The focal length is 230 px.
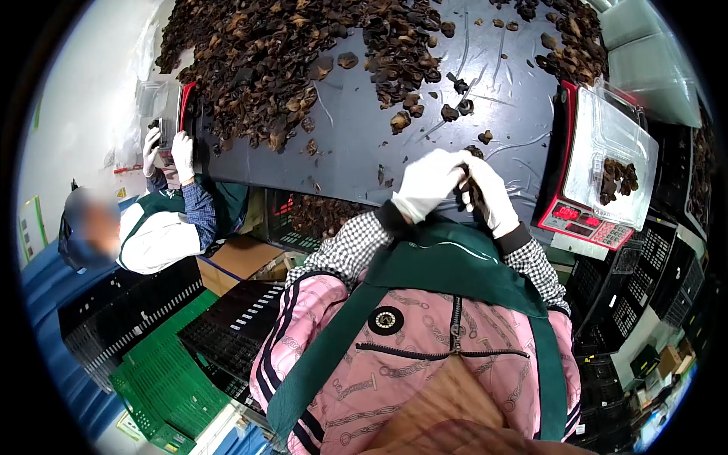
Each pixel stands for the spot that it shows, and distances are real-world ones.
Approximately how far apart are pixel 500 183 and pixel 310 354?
0.39 meters

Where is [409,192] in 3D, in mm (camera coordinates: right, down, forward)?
(64, -52, 381)

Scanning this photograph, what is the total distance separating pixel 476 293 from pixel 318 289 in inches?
8.06

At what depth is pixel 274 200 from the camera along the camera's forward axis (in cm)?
95.3

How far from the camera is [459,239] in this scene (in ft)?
1.29

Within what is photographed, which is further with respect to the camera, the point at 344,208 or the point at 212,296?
the point at 212,296

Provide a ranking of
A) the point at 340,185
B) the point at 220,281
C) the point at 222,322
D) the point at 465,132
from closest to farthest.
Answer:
the point at 465,132 → the point at 340,185 → the point at 222,322 → the point at 220,281

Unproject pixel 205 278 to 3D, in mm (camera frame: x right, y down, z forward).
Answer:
(-1246, 416, 1387)

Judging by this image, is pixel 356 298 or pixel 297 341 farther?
pixel 356 298

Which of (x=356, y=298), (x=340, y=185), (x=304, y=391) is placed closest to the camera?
(x=304, y=391)

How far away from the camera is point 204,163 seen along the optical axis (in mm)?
665

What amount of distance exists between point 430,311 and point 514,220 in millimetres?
252

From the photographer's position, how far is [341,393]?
143mm

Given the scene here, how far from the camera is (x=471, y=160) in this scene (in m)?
0.38

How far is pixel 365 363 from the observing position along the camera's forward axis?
15.8cm

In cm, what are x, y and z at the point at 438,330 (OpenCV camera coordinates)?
(6.3, 10.0, 19.5)

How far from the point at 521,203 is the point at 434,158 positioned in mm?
251

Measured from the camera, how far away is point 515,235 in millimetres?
340

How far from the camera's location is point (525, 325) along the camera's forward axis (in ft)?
0.65

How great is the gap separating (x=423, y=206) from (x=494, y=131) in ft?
0.78

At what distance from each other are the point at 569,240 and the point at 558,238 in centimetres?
3.9

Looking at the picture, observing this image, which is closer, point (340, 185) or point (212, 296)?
point (340, 185)

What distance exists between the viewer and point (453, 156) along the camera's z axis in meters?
0.37
